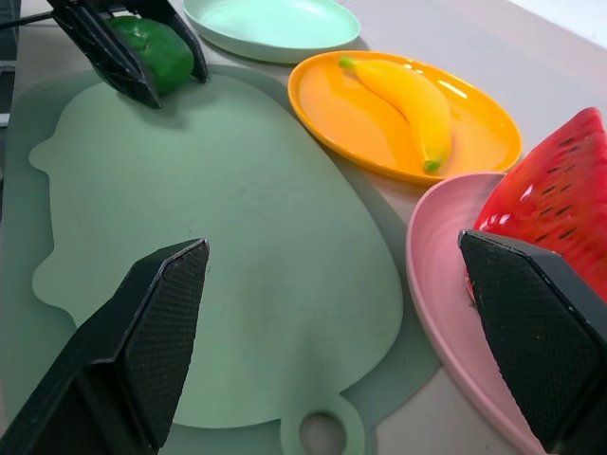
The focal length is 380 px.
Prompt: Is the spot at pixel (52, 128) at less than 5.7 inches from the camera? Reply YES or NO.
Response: NO

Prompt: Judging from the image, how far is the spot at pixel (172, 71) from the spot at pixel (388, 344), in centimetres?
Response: 22.9 centimetres

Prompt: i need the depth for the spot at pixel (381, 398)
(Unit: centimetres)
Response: Roughly 16.2 centimetres from the viewpoint.

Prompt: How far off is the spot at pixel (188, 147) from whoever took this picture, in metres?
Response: About 0.255 metres from the camera.

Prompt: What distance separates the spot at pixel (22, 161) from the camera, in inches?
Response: It's 8.8 inches away.

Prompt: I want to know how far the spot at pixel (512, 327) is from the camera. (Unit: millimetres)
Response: Depth: 78 millimetres.

